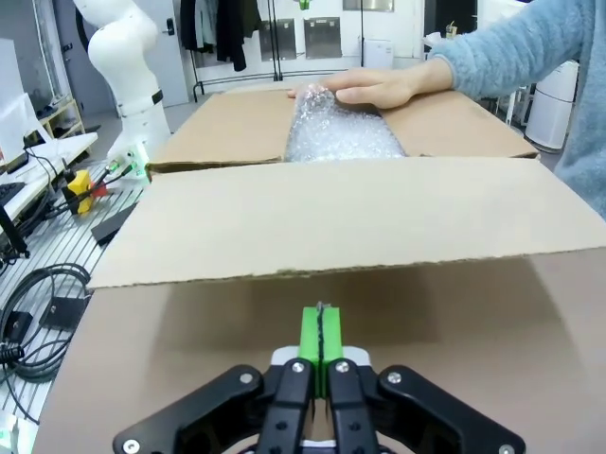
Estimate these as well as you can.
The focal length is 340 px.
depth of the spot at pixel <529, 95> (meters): 2.6
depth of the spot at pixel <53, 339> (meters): 0.4
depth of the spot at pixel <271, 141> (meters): 0.3
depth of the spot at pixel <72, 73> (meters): 3.5
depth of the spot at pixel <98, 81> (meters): 3.7
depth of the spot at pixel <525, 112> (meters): 2.8
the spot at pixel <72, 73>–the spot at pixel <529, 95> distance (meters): 5.6
